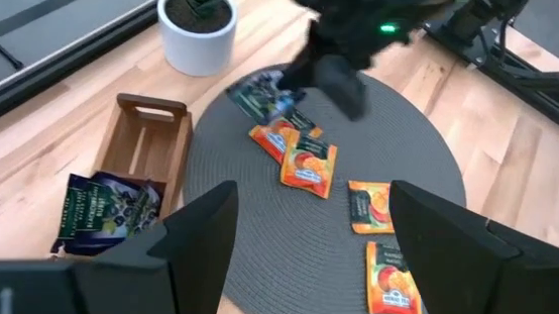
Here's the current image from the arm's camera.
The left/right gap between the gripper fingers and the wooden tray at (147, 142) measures 169 mm left.
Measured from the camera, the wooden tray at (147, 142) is 372 mm away.
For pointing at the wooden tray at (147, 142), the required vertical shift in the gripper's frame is down.
